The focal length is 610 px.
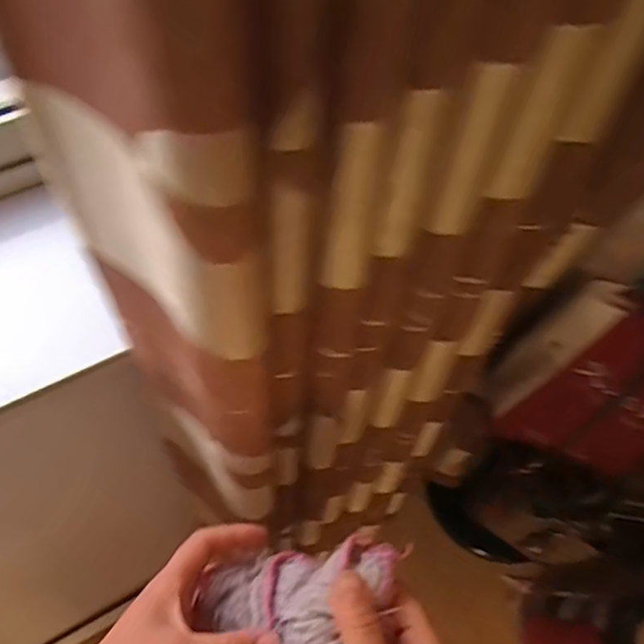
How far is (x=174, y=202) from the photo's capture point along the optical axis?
30.7 cm

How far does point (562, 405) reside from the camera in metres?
0.916

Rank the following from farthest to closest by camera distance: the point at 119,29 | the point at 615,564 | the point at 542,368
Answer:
1. the point at 615,564
2. the point at 542,368
3. the point at 119,29

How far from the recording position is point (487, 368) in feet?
3.231

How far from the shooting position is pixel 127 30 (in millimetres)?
239

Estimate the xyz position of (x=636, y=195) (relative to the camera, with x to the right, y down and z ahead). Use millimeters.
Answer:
(355, -141, 737)

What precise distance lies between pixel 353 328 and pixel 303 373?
5.6 centimetres

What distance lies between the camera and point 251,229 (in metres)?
0.324

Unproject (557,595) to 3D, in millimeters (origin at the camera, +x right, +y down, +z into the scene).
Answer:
(498, 581, 1301)

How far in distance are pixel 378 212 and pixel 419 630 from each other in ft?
0.843

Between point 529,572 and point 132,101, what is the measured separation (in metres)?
1.440

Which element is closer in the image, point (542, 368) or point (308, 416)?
point (308, 416)

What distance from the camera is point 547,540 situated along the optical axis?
1059 mm

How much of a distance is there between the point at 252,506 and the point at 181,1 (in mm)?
535

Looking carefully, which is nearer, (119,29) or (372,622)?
(119,29)

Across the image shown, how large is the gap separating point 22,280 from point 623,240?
760 millimetres

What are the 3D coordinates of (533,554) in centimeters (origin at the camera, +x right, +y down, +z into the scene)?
(39.3, 43.6, 114.5)

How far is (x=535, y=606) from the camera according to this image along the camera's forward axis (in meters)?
1.352

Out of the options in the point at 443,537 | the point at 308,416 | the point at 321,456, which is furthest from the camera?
the point at 443,537

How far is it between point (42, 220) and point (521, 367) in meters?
0.679

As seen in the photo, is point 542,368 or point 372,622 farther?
point 542,368

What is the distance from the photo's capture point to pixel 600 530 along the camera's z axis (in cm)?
103.5

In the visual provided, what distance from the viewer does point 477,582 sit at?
4.712ft
